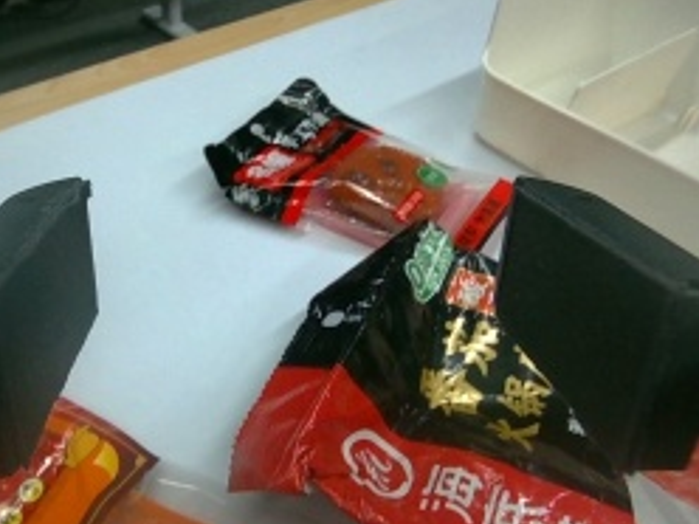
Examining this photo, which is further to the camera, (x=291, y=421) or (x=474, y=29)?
(x=474, y=29)

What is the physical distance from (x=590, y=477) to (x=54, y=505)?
17.9 cm

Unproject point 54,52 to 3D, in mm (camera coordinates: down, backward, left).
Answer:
(-637, -1723, 890)

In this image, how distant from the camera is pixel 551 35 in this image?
415 millimetres

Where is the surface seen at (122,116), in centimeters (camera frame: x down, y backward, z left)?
(-9.5, -38.2, 14.9)

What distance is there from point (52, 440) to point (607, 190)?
0.30 metres

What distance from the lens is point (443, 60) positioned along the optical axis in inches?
18.96

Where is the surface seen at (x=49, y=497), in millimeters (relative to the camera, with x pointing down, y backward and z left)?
(81, -198, 103)

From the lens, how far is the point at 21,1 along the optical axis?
74.55 inches

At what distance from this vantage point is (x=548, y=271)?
0.10 metres

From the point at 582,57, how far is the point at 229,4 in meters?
1.85

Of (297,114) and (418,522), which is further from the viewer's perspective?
(297,114)

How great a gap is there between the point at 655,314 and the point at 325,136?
30.7 cm

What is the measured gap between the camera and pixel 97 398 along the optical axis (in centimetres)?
23.9

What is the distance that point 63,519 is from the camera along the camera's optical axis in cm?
19.2

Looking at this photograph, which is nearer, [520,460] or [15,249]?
[15,249]

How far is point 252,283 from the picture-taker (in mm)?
295

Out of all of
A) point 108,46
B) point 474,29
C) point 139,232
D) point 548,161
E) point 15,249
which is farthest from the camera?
point 108,46

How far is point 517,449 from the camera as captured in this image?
22.3 centimetres

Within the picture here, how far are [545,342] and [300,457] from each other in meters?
0.11

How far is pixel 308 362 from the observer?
0.757 feet

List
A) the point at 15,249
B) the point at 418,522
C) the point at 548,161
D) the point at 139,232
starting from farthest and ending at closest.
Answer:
the point at 548,161 > the point at 139,232 > the point at 418,522 > the point at 15,249

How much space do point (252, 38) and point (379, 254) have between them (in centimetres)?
31.1
